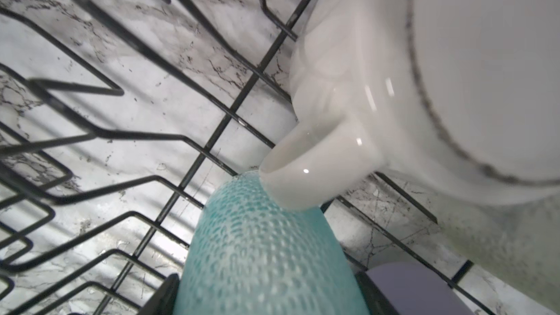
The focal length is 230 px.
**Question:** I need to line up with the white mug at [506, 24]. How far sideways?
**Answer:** right 4.7 centimetres

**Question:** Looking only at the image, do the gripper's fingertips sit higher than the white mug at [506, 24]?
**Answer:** no

